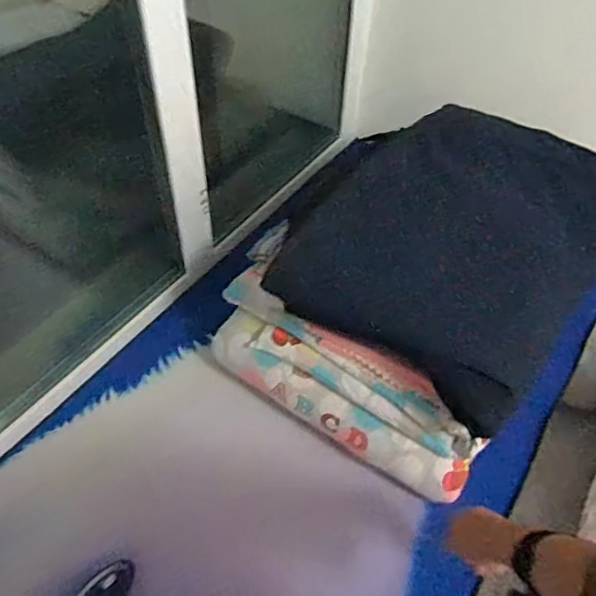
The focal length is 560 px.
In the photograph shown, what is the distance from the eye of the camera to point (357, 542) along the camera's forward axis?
0.96 m

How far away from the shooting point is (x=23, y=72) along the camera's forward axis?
111.1cm

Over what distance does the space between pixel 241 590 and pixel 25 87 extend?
103.0cm

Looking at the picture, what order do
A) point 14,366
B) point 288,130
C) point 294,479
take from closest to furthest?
point 294,479 < point 14,366 < point 288,130

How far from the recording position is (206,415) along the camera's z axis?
3.451 feet

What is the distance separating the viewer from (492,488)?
3.046 ft

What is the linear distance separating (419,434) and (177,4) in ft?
2.44

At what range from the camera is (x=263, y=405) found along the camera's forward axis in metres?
1.06

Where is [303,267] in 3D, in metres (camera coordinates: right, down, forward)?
(0.009, -0.050, 0.902)

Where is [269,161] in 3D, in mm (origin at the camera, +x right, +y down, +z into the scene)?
(-89, -424, 1723)

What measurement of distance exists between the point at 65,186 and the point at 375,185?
2.197 feet

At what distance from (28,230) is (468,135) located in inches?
36.98

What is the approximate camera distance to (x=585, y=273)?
103.3 centimetres

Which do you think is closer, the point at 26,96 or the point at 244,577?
the point at 244,577

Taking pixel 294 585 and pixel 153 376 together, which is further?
pixel 153 376

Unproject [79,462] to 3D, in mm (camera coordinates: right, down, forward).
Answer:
(-374, 279, 971)

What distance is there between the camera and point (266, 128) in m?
1.67

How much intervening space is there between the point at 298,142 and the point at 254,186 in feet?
0.68

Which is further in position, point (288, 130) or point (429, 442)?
point (288, 130)

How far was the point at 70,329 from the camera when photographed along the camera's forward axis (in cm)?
116.3

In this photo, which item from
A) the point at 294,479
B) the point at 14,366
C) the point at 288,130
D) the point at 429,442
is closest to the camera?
the point at 429,442

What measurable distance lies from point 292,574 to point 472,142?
2.611 ft

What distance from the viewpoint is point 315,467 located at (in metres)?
1.02
